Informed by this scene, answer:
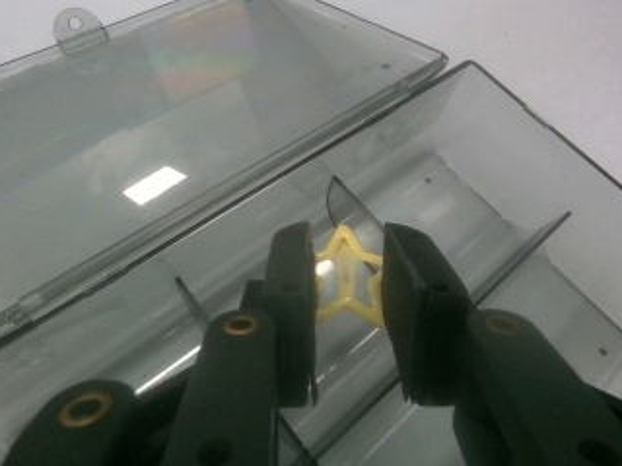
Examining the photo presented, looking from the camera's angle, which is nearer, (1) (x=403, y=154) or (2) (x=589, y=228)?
(2) (x=589, y=228)

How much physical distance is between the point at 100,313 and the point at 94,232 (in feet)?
0.15

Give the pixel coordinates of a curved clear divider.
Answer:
[343,199]

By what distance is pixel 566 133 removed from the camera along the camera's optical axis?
0.20 m

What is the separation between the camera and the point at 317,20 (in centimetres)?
20.8

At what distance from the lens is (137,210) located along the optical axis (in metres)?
0.15

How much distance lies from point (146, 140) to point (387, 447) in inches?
5.39

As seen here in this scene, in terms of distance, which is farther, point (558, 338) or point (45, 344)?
point (558, 338)

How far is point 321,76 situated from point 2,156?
131 mm

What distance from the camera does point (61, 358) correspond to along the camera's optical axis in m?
0.11

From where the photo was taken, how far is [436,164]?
0.583 feet

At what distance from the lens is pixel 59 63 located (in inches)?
6.80

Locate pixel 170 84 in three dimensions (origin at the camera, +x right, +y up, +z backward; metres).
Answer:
(-0.059, 0.062, -0.176)

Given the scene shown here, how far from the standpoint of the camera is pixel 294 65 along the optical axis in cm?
19.3

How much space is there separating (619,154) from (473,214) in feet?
0.30

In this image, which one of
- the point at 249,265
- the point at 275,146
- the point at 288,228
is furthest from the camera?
the point at 275,146

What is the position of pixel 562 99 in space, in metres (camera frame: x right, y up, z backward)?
(0.126, 0.067, -0.210)

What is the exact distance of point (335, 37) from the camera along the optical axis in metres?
0.20
